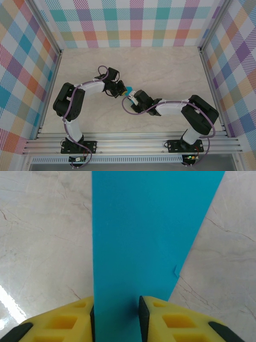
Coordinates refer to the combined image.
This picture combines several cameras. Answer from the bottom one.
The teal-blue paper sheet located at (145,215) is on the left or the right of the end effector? right
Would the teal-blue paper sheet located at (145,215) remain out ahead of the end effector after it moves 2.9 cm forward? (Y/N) Y
